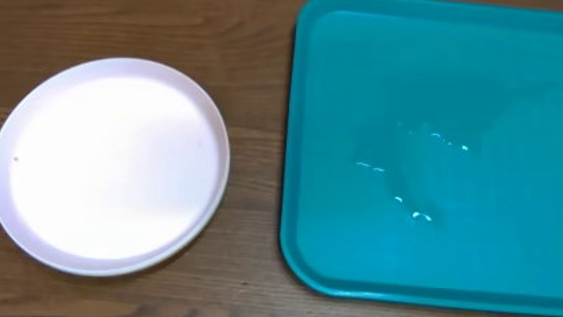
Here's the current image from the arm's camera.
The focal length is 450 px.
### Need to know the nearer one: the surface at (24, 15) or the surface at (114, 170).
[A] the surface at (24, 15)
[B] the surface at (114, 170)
B

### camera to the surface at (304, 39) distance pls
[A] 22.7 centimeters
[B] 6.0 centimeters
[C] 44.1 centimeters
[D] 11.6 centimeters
C

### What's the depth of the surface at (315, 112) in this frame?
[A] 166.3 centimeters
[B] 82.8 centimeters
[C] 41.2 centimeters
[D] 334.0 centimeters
C

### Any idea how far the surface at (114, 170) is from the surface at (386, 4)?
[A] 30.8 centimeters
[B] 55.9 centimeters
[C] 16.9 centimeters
A

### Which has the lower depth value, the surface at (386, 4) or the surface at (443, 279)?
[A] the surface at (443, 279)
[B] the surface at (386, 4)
A

